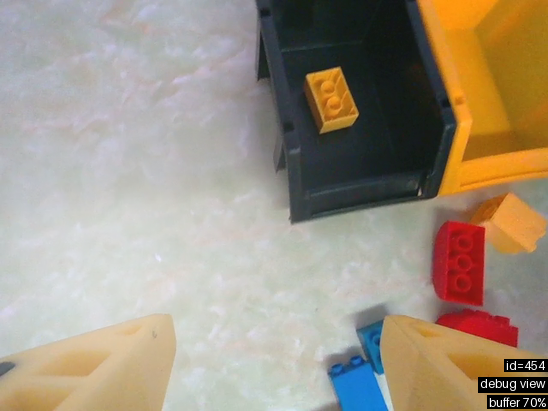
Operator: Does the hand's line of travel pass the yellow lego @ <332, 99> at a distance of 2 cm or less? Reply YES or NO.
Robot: NO
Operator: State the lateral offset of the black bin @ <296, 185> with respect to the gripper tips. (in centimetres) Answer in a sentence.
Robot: Lining my fingers up with the black bin @ <296, 185> takes a sideways move of 1.1 cm to the right.
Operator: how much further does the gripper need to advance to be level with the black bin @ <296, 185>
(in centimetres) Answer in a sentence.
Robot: The fingertips would come level with the black bin @ <296, 185> after a forward move of 14.3 cm.
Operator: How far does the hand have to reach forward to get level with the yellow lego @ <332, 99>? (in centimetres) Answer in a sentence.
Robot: The approach-axis offset between the TCP and the yellow lego @ <332, 99> is 22.7 cm.
